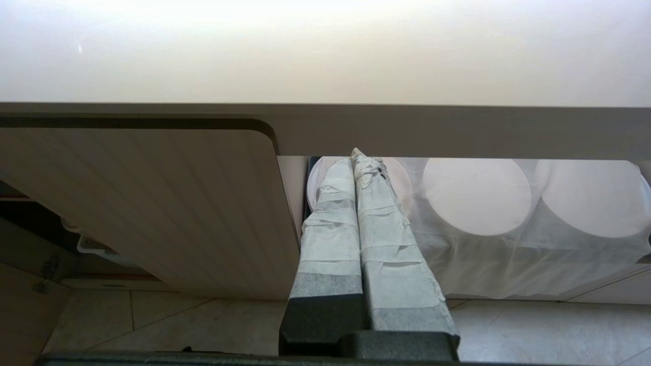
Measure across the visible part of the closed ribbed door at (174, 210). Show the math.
Physical span ≈ 39.8 cm
Opposite edges: (45, 206), (289, 215)
Span in the image = √((289 − 45)² + (215 − 206)²) = 244 px
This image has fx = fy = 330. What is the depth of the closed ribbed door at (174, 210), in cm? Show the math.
Depth = focal length × physical span ÷ span in the image = 330 × 39.8 ÷ 244 = 53.8 cm
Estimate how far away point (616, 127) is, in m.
0.335
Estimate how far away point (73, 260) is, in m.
1.083
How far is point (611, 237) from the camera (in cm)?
70.3
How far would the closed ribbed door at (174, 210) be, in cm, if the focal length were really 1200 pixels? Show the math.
Depth = focal length × physical span ÷ span in the image = 1200 × 39.8 ÷ 244 = 195.7 cm
